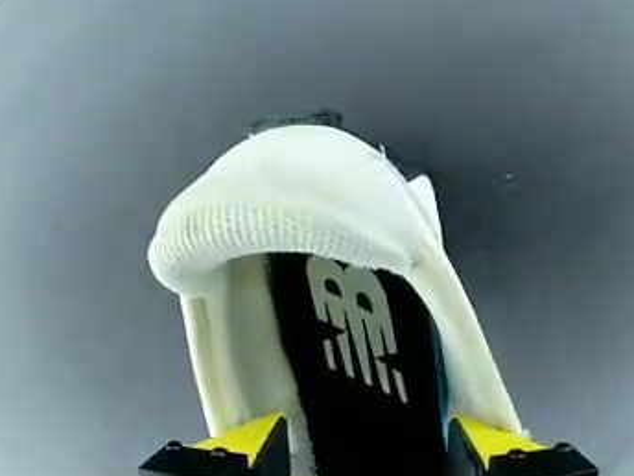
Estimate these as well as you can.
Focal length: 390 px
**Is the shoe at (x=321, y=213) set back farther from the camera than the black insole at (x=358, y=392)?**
no

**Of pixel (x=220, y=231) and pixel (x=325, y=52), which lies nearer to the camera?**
pixel (x=220, y=231)

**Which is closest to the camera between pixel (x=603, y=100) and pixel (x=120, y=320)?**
pixel (x=603, y=100)

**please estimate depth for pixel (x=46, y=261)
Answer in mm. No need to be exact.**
approximately 201 mm

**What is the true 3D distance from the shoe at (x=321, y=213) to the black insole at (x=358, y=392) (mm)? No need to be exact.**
approximately 80 mm

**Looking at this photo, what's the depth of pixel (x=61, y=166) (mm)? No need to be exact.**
approximately 196 mm

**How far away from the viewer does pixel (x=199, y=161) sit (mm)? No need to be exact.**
approximately 181 mm

